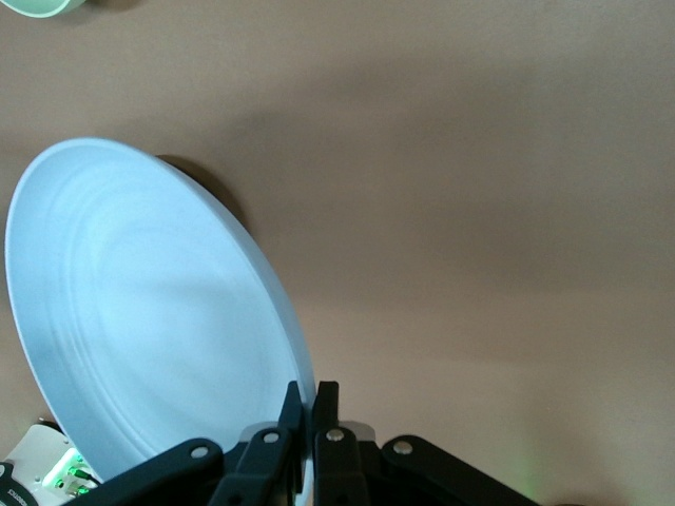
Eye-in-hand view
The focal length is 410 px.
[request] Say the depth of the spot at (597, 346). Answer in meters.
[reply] 0.433 m, roughly.
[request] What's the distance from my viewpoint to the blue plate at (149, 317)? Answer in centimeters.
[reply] The depth is 21.0 cm.
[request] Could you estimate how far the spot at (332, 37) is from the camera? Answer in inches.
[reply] Somewhere near 14.3 in.
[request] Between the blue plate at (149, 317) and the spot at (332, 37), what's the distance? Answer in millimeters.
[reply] Just about 288 mm.
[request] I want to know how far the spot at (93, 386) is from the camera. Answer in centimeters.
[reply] Close to 22.9 cm.
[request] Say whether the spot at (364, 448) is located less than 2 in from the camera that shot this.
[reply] no
